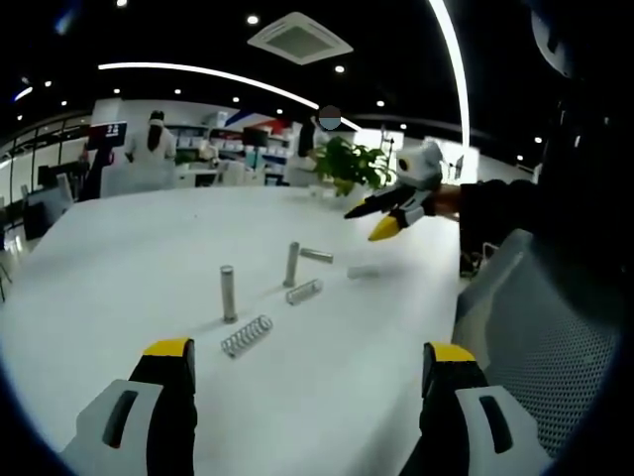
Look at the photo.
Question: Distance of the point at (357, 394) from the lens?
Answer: 0.132 metres

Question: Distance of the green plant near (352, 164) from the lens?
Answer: 0.849 metres

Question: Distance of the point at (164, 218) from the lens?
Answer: 0.442 metres

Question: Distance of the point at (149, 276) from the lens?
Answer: 0.215 metres

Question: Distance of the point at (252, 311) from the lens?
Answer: 0.209 metres

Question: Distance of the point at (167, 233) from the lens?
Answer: 0.361 metres

